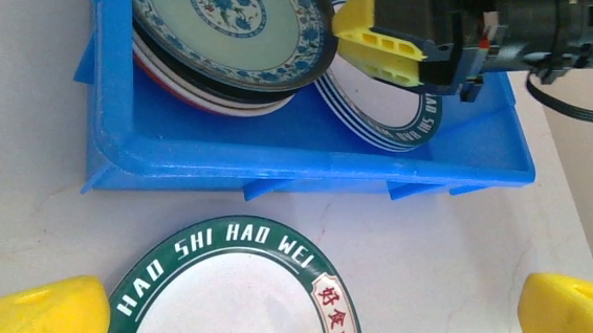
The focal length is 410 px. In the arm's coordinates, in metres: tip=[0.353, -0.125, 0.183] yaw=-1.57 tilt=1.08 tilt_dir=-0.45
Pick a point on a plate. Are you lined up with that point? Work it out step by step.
Plate: at (236, 306)
Going straight down, the gripper lands at: (116, 327)
Gap right in the image ≈ 0.070 m
Gap up in the image ≈ 0.014 m
Image right, in the arm's axes = (cos(yaw), sin(yaw)) = (cos(-1.57), sin(-1.57)) = (0.001, -1.000)
Image up, in the arm's axes = (-sin(yaw), cos(yaw)) = (1.000, 0.001)
Move = gap right × image right + gap up × image up = 0.070 × (0.001, -1.000) + 0.014 × (1.000, 0.001) = (0.014, -0.070) m
New position = tip + move = (0.353, -0.125) + (0.014, -0.070) = (0.367, -0.195) m
Length of the move = √(0.014² + (-0.070)²) = 0.071 m
Lined up (within 0.02 m)? 0.071 ≥ 0.02, so no
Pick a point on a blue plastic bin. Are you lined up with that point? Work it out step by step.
Blue plastic bin: at (150, 142)
Going straight down, the gripper lands at: (116, 327)
Gap right in the image ≈ -0.023 m (measured in the arm's xy plane; from this camera angle, the point appears right of the landing spot)
Gap up in the image ≈ 0.059 m
Image right, in the arm's axes = (cos(yaw), sin(yaw)) = (cos(-1.57), sin(-1.57)) = (0.001, -1.000)
Image up, in the arm's axes = (-sin(yaw), cos(yaw)) = (1.000, 0.001)
Move = gap right × image right + gap up × image up = -0.023 × (0.001, -1.000) + 0.059 × (1.000, 0.001) = (0.059, 0.023) m
New position = tip + move = (0.353, -0.125) + (0.059, 0.023) = (0.412, -0.102) m
Length of the move = √(0.059² + 0.023²) = 0.063 m
Lined up (within 0.02 m)? 0.063 ≥ 0.02, so no
